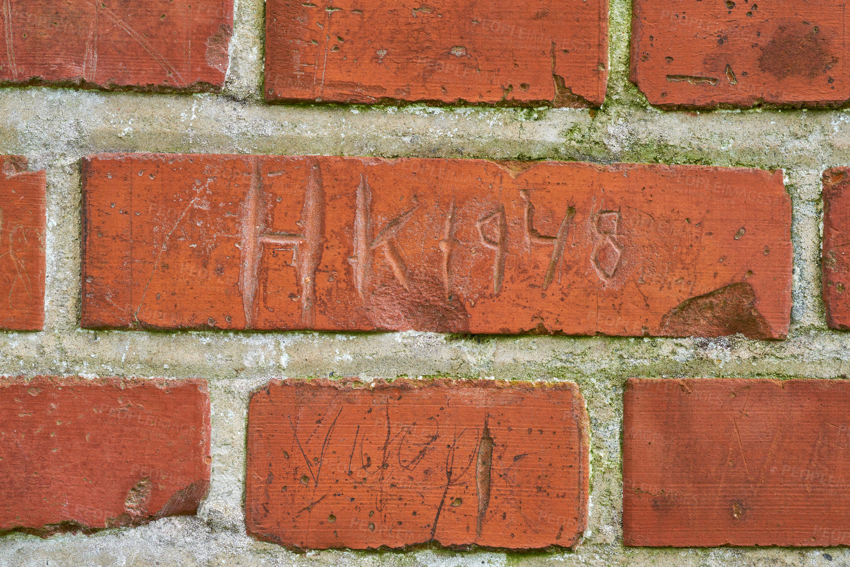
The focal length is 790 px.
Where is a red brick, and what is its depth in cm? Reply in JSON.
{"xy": [434, 246], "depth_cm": 25.4}
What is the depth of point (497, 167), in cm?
25.5
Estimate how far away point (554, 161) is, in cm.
25.6
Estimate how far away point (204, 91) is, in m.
0.258
